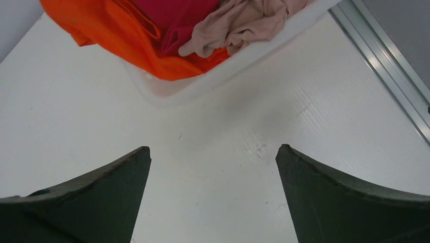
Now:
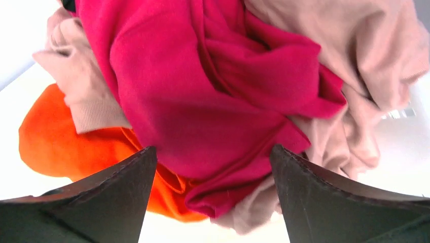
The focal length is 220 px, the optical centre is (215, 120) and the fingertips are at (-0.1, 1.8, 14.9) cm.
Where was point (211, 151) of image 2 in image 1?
out of view
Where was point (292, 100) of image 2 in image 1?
out of view
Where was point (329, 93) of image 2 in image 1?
out of view
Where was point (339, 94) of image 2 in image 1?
out of view
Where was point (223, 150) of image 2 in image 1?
out of view
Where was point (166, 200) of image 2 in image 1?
[146, 46]
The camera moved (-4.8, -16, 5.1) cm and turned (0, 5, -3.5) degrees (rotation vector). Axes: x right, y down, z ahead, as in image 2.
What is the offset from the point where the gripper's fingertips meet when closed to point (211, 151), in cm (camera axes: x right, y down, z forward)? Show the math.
Match in image 1: out of view, so can't triangulate
Depth by eye ≈ 16.0 cm
Right of the camera = (x - centre x) * depth / focal length = (211 - 215) * 16.0 / 220 = -0.3 cm
Down from the camera = (y - centre y) * depth / focal length = (151 - 120) * 16.0 / 220 = 2.3 cm
From the fingertips = (right, down, depth) - fingertips = (-0.3, 2.3, 16.0) - (-0.1, 1.8, 14.9) = (-0.2, 0.5, 1.1) cm
Between the fingers? maybe
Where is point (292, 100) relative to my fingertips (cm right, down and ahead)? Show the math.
Match in image 1: out of view, so can't triangulate
Depth by eye ≈ 13.5 cm
Right of the camera = (x - centre x) * depth / focal length = (292 - 215) * 13.5 / 220 = 4.7 cm
Down from the camera = (y - centre y) * depth / focal length = (100 - 120) * 13.5 / 220 = -1.2 cm
From the fingertips = (right, down, depth) - fingertips = (4.7, -1.2, 13.5) - (-0.1, 1.8, 14.9) = (4.8, -3.0, -1.4) cm
Between the fingers? no
